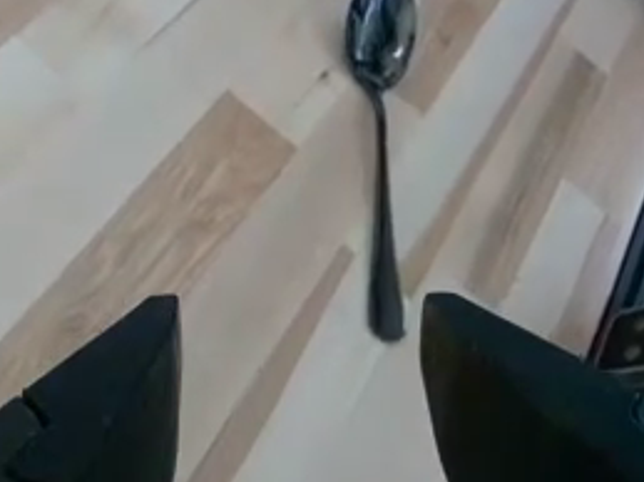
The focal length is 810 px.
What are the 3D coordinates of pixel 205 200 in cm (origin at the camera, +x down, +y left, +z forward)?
(-1.9, 5.4, 36.5)

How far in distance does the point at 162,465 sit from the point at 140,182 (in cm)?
27.6

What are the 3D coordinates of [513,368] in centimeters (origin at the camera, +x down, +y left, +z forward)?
(1.3, -1.9, 8.5)

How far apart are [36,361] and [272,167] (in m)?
0.146

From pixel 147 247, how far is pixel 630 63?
1.213 ft

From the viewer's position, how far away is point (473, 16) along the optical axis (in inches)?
19.64

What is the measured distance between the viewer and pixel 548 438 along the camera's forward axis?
3.00 inches

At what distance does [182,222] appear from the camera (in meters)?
0.356

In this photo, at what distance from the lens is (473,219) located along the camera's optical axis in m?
0.439

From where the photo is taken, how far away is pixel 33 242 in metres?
0.320

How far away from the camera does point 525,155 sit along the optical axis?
0.475 metres

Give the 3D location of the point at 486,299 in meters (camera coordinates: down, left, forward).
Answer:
(0.029, -0.081, 0.423)

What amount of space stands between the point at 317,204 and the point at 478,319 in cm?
29.6

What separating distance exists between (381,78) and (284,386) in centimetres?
17.9

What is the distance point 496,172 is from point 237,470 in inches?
8.87

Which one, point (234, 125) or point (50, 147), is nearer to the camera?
point (50, 147)

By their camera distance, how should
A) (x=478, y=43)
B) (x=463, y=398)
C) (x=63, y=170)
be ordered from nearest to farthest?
1. (x=463, y=398)
2. (x=63, y=170)
3. (x=478, y=43)

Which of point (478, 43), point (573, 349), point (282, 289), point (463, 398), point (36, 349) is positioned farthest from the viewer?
point (478, 43)

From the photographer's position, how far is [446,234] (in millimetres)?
426

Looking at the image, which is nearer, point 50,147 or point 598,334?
point 50,147

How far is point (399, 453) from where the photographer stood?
369mm

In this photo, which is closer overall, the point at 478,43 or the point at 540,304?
the point at 540,304

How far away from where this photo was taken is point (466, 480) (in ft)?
0.307
